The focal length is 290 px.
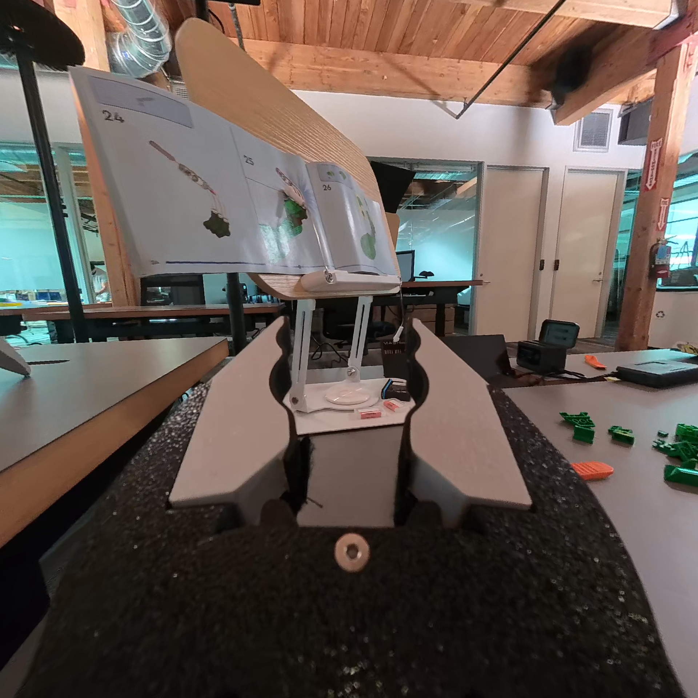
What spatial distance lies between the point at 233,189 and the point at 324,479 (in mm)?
243

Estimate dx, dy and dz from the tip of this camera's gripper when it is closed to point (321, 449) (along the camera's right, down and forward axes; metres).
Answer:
(-0.027, 0.115, 0.136)

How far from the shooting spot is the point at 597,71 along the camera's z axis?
3.26 metres

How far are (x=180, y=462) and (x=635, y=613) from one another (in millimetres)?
88

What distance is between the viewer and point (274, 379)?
9.5 cm

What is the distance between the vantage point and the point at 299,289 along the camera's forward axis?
0.898 feet

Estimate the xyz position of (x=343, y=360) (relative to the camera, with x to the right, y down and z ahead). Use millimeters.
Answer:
(-74, 137, 3605)

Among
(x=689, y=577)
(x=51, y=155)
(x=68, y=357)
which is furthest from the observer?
(x=51, y=155)

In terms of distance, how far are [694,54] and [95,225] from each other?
6.40m

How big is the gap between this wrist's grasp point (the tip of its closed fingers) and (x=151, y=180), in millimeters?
155

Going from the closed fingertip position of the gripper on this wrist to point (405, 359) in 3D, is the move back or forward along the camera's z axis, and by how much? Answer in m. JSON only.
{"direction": "forward", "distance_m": 0.386}

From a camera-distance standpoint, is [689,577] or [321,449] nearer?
[689,577]

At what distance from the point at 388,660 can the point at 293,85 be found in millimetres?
4382

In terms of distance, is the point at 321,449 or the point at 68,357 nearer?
the point at 321,449

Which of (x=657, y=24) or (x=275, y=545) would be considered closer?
(x=275, y=545)

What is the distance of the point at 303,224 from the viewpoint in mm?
292

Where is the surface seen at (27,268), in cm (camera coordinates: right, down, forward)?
(-370.8, -92.4, 337.7)

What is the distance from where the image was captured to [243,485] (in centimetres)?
6.3

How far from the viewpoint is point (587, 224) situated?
4233mm

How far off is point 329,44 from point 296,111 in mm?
4142

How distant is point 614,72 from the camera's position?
122.13 inches

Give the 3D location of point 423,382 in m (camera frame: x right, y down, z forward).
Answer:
(0.024, 0.011, 0.096)

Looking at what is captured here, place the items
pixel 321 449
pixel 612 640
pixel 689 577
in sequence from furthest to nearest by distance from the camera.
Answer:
pixel 321 449
pixel 689 577
pixel 612 640

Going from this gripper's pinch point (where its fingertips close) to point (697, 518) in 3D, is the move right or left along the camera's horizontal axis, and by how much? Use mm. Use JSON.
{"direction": "right", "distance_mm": 233}

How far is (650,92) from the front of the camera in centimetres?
370.9

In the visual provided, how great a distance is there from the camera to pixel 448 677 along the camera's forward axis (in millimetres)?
38

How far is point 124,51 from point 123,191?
11.121ft
